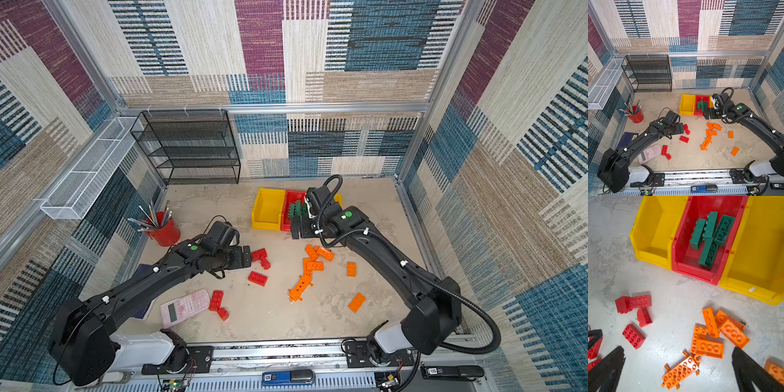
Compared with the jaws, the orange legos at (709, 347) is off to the right.
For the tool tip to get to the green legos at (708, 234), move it 0.077 meters to the right, 0.084 meters up and 0.237 meters forward.
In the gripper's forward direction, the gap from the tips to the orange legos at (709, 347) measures 0.119 meters.
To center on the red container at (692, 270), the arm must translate right.
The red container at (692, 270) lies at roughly 0.266 meters from the camera.
